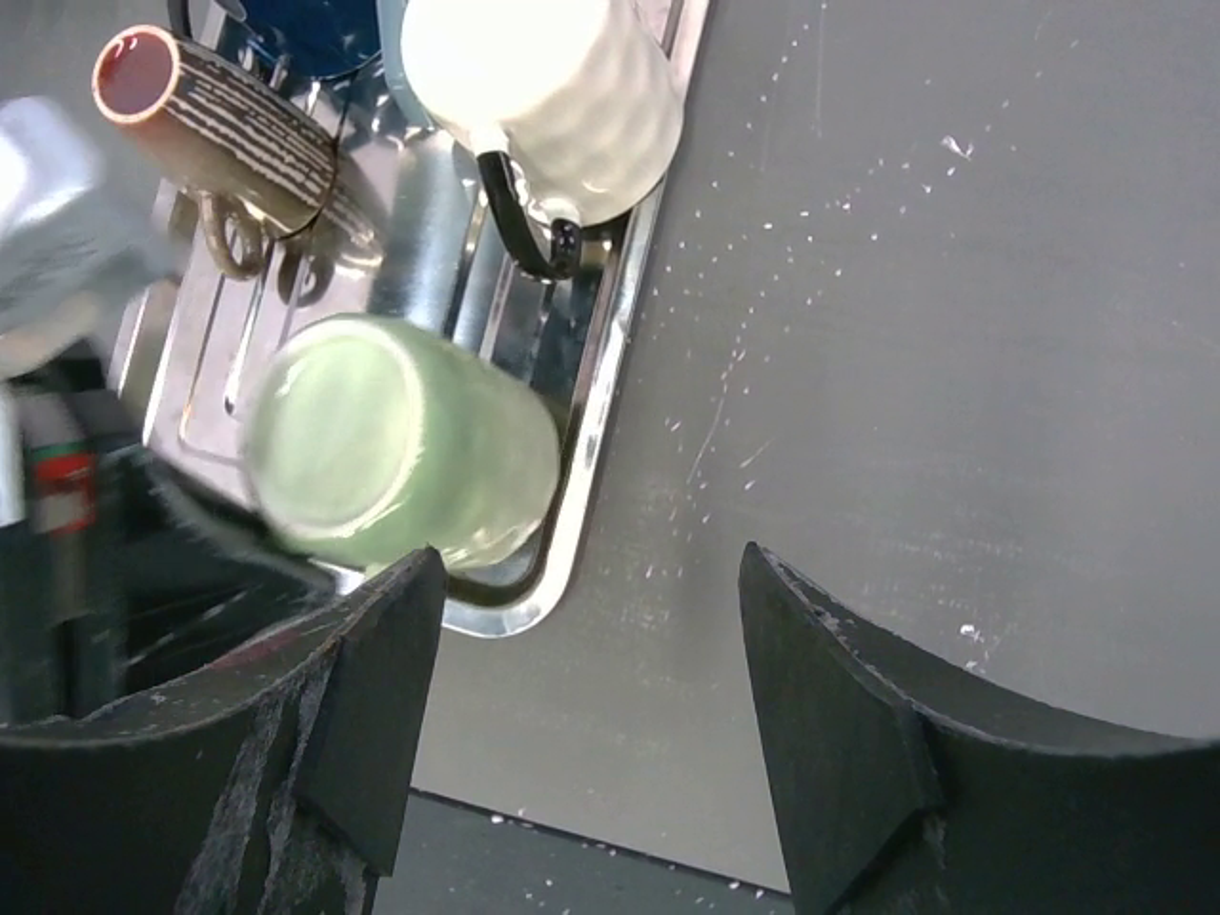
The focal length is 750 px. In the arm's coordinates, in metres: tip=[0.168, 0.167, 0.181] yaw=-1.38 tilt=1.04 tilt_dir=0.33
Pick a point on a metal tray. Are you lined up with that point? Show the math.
Metal tray: pixel (201, 334)
Going straight down, the gripper lands at: (693, 573)
Gap right in the picture ≈ -0.247 m
Gap up in the picture ≈ 0.120 m
Picture right, in the arm's axes = (cos(yaw), sin(yaw)) = (cos(-1.38), sin(-1.38)) = (0.190, -0.982)
Picture up, in the arm's axes = (-sin(yaw), cos(yaw)) = (0.982, 0.190)
Move = gap right * picture right + gap up * picture up = -0.247 * (0.190, -0.982) + 0.120 * (0.982, 0.190) = (0.071, 0.265) m
Goal = tip + move = (0.168, 0.167) + (0.071, 0.265) = (0.239, 0.432) m
Distance to move = sqrt(0.071^2 + 0.265^2) = 0.274 m
Lined up (within 0.02 m)? 0.274 >= 0.02, so no
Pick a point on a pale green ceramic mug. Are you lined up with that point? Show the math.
Pale green ceramic mug: pixel (391, 447)
Going straight down, the gripper lands at: (693, 573)
Gap right in the picture ≈ -0.080 m
Gap up in the picture ≈ 0.038 m
Picture right, in the arm's axes = (cos(yaw), sin(yaw)) = (cos(-1.38), sin(-1.38)) = (0.190, -0.982)
Picture up, in the arm's axes = (-sin(yaw), cos(yaw)) = (0.982, 0.190)
Move = gap right * picture right + gap up * picture up = -0.080 * (0.190, -0.982) + 0.038 * (0.982, 0.190) = (0.022, 0.086) m
Goal = tip + move = (0.168, 0.167) + (0.022, 0.086) = (0.190, 0.253) m
Distance to move = sqrt(0.022^2 + 0.086^2) = 0.089 m
Lined up (within 0.02 m)? 0.089 >= 0.02, so no
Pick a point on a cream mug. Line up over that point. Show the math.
Cream mug: pixel (557, 90)
Going straight down, the gripper lands at: (693, 573)
Gap right in the picture ≈ -0.031 m
Gap up in the picture ≈ 0.161 m
Picture right, in the arm's axes = (cos(yaw), sin(yaw)) = (cos(-1.38), sin(-1.38)) = (0.190, -0.982)
Picture up, in the arm's axes = (-sin(yaw), cos(yaw)) = (0.982, 0.190)
Move = gap right * picture right + gap up * picture up = -0.031 * (0.190, -0.982) + 0.161 * (0.982, 0.190) = (0.152, 0.061) m
Goal = tip + move = (0.168, 0.167) + (0.152, 0.061) = (0.320, 0.228) m
Distance to move = sqrt(0.152^2 + 0.061^2) = 0.164 m
Lined up before moving (within 0.02 m)? 0.164 >= 0.02, so no
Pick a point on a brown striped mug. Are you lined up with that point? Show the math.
Brown striped mug: pixel (239, 147)
Going straight down, the gripper lands at: (693, 573)
Gap right in the picture ≈ -0.183 m
Gap up in the picture ≈ 0.180 m
Picture right, in the arm's axes = (cos(yaw), sin(yaw)) = (cos(-1.38), sin(-1.38)) = (0.190, -0.982)
Picture up, in the arm's axes = (-sin(yaw), cos(yaw)) = (0.982, 0.190)
Move = gap right * picture right + gap up * picture up = -0.183 * (0.190, -0.982) + 0.180 * (0.982, 0.190) = (0.142, 0.214) m
Goal = tip + move = (0.168, 0.167) + (0.142, 0.214) = (0.310, 0.381) m
Distance to move = sqrt(0.142^2 + 0.214^2) = 0.257 m
Lined up (within 0.02 m)? 0.257 >= 0.02, so no
